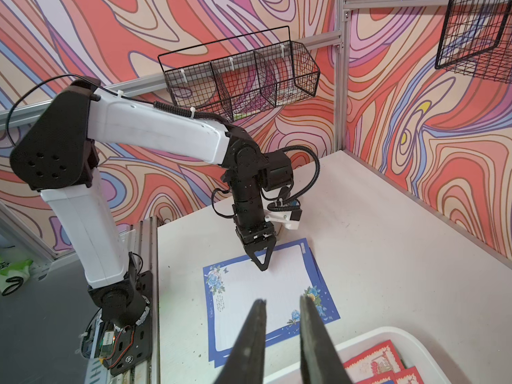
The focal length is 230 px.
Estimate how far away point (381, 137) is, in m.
0.761
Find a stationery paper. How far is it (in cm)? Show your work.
Position in the image: (236, 283)
Edges: (207, 318), (320, 273)
Apparent size = √((320 - 207)² + (318 - 273)²) = 122 px
Actual size ≈ 26.0 cm
Depth = focal length × actual size / apparent size = 230 × 26.0 / 122 = 49.0 cm
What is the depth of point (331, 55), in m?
0.762
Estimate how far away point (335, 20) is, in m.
0.705
